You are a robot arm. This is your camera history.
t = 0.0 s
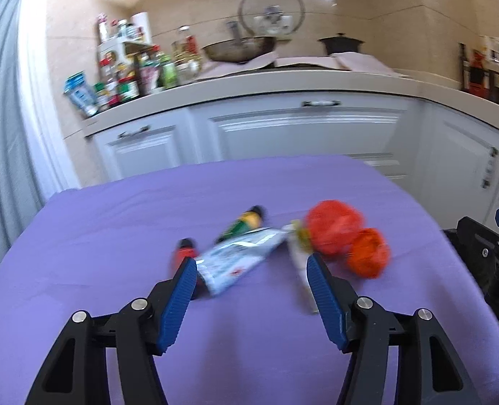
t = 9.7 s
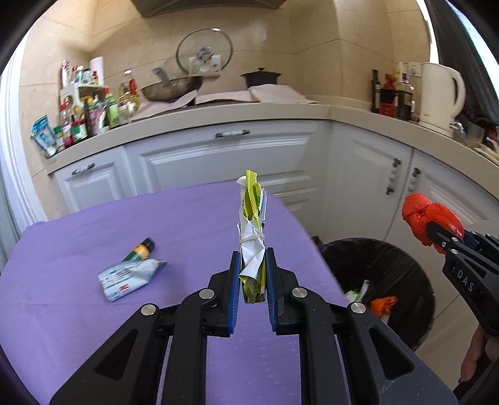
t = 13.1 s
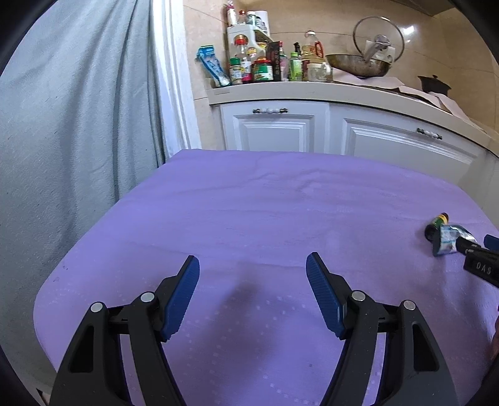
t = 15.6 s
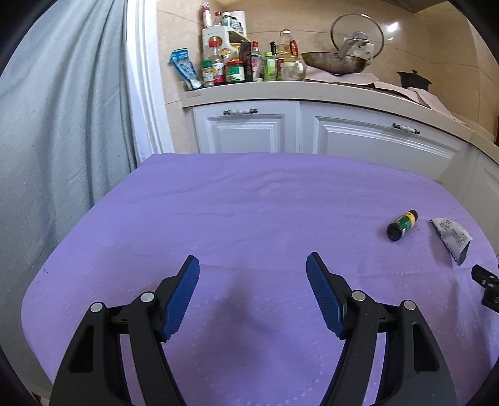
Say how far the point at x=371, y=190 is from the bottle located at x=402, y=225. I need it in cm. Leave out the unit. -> 11.3
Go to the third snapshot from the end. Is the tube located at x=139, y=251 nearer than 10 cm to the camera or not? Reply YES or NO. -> NO.
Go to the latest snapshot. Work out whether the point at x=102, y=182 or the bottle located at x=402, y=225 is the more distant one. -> point at x=102, y=182
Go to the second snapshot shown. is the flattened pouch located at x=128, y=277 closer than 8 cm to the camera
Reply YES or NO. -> NO.
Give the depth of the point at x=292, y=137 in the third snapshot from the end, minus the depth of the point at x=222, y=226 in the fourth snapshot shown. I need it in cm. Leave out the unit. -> 45.5
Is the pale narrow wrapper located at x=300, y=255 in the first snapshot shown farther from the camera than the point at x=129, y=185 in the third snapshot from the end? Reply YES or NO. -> NO.
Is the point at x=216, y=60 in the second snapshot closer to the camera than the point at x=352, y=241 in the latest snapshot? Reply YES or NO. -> NO.
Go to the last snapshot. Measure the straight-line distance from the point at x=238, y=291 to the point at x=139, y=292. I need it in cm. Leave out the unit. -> 10.5
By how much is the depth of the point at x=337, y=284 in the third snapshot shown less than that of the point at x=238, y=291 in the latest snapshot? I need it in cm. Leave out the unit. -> 8.1
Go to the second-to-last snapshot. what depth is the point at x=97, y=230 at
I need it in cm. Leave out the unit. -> 24.6
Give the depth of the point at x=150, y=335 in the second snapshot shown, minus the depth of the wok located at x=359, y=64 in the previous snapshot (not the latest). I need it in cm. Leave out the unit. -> -45.9
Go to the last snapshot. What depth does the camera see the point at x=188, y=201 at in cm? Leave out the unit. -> 28.4
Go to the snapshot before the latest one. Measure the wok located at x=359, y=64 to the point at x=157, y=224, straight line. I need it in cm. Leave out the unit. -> 86.5
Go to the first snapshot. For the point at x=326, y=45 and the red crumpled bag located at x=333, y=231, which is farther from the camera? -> point at x=326, y=45
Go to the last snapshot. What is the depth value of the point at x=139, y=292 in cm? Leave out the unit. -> 16.0
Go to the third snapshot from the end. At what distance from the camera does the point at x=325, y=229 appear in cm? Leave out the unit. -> 92.3
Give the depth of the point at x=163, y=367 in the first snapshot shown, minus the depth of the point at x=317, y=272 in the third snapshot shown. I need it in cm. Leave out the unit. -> 2.8
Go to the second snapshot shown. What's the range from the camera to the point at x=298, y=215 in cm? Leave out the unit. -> 91.1
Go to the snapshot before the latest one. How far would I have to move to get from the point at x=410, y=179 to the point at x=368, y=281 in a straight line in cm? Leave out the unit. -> 28.3
